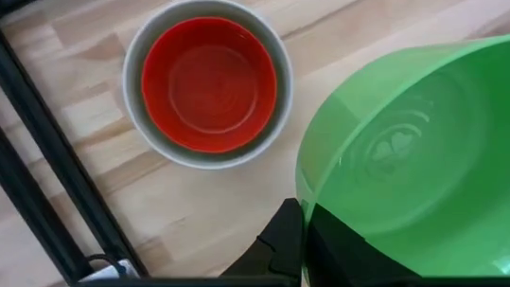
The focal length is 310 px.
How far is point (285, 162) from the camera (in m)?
0.381
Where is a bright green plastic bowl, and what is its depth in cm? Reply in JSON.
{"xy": [435, 155], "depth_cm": 15.7}
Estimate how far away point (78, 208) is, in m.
0.348
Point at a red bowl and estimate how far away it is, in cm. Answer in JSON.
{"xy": [208, 72], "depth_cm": 34.6}
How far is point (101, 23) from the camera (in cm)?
33.5
